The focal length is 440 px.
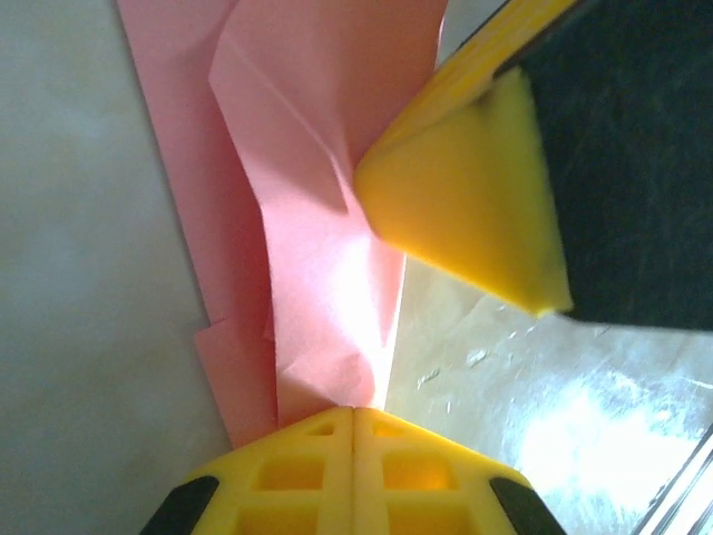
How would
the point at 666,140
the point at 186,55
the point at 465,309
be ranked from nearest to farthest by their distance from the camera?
the point at 666,140 < the point at 186,55 < the point at 465,309

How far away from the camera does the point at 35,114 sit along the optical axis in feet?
0.20

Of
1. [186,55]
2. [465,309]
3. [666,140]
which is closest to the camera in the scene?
[666,140]

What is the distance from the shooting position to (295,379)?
0.08 metres

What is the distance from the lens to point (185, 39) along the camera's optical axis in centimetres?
7.0

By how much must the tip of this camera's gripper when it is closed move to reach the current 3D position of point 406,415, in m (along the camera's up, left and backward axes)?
(0.000, -0.013, -0.012)

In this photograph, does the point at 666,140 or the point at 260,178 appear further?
the point at 260,178

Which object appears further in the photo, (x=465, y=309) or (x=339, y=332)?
(x=465, y=309)

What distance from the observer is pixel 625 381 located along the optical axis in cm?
16.2

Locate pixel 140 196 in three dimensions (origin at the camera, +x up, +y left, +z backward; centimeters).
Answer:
(1.2, 3.3, -6.9)

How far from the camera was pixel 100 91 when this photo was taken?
0.213ft

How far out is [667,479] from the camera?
0.19 m

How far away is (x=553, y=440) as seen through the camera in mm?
141

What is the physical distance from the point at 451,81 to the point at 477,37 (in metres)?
0.02

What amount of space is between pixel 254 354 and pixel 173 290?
1.9 cm

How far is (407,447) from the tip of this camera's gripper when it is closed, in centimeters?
2.3

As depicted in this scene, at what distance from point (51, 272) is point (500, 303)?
0.10m

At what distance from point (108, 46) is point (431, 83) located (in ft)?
0.19

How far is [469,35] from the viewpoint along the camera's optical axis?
10.2 cm

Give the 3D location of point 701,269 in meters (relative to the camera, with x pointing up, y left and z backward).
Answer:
(0.000, -0.042, -0.052)

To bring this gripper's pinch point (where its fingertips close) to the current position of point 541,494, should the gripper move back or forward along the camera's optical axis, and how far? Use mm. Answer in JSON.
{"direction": "forward", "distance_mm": 48}

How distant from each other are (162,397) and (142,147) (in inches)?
1.64

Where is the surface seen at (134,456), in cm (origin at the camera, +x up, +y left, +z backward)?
(-3.1, 3.6, -7.3)

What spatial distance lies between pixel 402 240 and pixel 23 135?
0.06m

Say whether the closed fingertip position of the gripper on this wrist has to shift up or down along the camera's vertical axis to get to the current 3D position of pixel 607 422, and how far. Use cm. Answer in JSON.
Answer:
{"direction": "down", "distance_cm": 2.1}

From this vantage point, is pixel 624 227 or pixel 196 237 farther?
pixel 196 237

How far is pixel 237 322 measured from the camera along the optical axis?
8.0 cm
